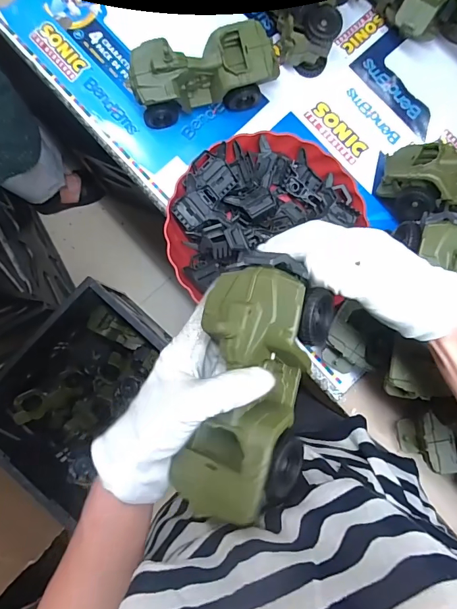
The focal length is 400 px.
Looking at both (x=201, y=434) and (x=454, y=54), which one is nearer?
(x=201, y=434)

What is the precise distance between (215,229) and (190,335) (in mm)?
210

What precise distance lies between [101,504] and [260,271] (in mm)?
206

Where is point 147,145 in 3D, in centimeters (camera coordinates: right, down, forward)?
(-11.2, -22.3, 56.0)

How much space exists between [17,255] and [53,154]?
33.0 centimetres

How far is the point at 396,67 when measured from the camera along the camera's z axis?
0.583 m

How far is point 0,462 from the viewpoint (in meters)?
0.884

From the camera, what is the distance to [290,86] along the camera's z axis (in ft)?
1.808

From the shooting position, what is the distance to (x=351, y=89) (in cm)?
55.9

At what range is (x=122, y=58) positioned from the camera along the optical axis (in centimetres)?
55.9

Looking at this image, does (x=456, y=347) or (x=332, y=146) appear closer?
(x=456, y=347)

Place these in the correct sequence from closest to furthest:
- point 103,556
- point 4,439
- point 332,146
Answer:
point 103,556 → point 332,146 → point 4,439

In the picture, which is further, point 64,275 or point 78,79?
point 64,275

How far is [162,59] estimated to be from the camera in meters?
0.477

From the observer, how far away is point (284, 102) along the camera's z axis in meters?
0.552

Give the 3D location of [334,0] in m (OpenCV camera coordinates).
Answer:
(0.137, -0.393, 0.519)

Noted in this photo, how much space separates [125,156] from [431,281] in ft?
1.404

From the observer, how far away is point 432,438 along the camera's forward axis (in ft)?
1.507

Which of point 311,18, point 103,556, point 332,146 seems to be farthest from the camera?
point 332,146

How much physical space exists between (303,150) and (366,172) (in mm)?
102

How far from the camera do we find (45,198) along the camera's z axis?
1150mm

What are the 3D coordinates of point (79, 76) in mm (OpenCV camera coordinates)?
(-206, -315, 555)

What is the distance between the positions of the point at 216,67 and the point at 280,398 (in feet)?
1.357
